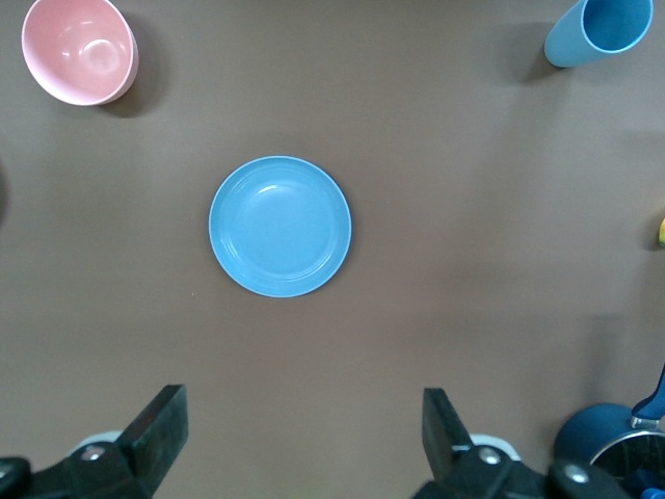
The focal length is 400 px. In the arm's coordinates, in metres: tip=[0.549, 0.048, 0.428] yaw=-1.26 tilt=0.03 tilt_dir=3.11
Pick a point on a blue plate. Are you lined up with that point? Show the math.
Blue plate: pixel (281, 217)
Going straight down, the gripper lands at: (327, 250)
Offset right in the image ≈ -0.067 m
Offset up in the image ≈ 0.047 m
Image right, in the arm's axes = (cos(yaw), sin(yaw)) = (cos(-1.26), sin(-1.26)) = (0.306, -0.952)
Image up, in the arm's axes = (-sin(yaw), cos(yaw)) = (0.952, 0.306)
Move = offset right · image right + offset up · image up = -0.067 · (0.306, -0.952) + 0.047 · (0.952, 0.306) = (0.024, 0.078) m
Target = tip + move = (0.549, 0.048) + (0.024, 0.078) = (0.573, 0.126) m
Length of the move = √(0.024² + 0.078²) = 0.082 m
Lined up (within 0.02 m)? 0.082 ≥ 0.02, so no
